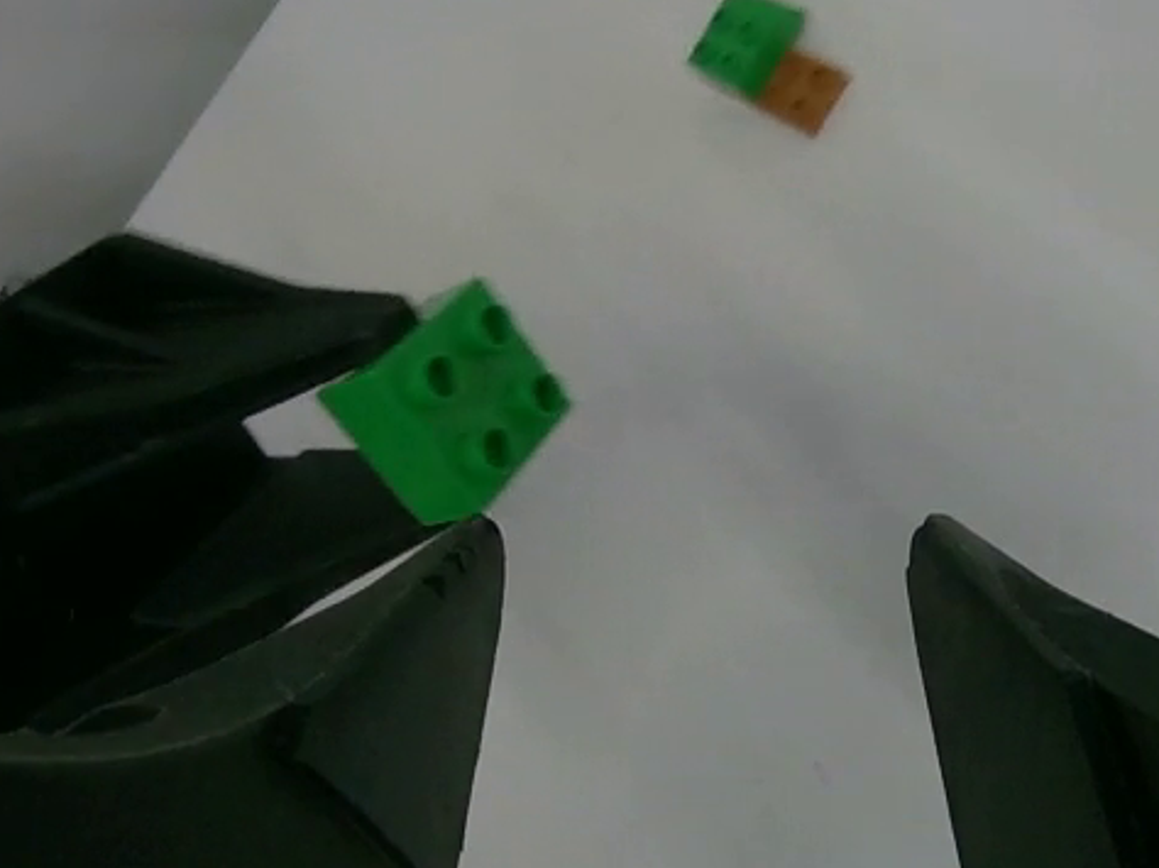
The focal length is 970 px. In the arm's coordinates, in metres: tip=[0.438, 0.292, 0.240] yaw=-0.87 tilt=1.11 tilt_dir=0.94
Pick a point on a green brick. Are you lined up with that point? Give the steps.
Green brick: at (448, 414)
Going straight down, the gripper lands at: (995, 574)
Offset right in the image ≈ -0.048 m
Offset up in the image ≈ 0.024 m
Image right, in the arm's axes = (cos(yaw), sin(yaw)) = (cos(-0.87), sin(-0.87)) = (0.645, -0.764)
Image up, in the arm's axes = (-sin(yaw), cos(yaw)) = (0.764, 0.645)
Move = offset right · image right + offset up · image up = -0.048 · (0.645, -0.764) + 0.024 · (0.764, 0.645) = (-0.013, 0.052) m
New position = tip + move = (0.438, 0.292) + (-0.013, 0.052) = (0.425, 0.344) m
Distance to move = √((-0.013)² + 0.052²) = 0.054 m
Lined up (within 0.02 m)? 0.054 ≥ 0.02, so no
